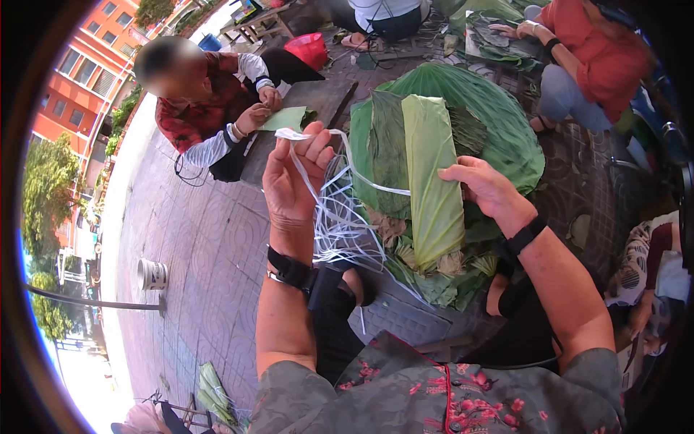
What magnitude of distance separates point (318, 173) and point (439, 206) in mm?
193

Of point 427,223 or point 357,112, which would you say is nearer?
point 427,223

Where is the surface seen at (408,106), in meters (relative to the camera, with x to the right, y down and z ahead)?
(0.093, -0.208, 0.368)

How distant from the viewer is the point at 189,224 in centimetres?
132.5

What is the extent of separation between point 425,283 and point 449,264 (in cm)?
46.9

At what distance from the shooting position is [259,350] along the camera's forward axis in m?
0.273

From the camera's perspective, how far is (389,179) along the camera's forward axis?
1.444 ft

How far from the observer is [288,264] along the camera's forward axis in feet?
0.950

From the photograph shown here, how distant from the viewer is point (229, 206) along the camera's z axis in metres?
1.173

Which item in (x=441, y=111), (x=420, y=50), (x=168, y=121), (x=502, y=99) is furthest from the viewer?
(x=420, y=50)

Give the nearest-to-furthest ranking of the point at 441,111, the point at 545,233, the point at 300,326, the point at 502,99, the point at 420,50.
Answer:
the point at 545,233 < the point at 300,326 < the point at 441,111 < the point at 502,99 < the point at 420,50

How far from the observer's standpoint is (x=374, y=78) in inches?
40.52

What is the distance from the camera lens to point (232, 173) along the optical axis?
27.68 inches

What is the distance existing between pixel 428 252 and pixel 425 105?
0.835ft

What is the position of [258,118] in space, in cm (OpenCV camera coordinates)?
(-32.2, -32.4, 61.4)

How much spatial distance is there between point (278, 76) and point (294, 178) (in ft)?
2.522

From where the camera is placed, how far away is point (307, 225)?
315 millimetres

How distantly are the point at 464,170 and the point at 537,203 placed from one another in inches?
26.65

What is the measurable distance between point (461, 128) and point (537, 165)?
182 mm

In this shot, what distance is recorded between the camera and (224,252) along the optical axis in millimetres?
1110

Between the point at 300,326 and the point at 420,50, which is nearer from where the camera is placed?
the point at 300,326

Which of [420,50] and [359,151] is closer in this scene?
[359,151]

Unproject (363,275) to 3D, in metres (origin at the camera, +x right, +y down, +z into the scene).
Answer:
(0.020, 0.213, 0.823)
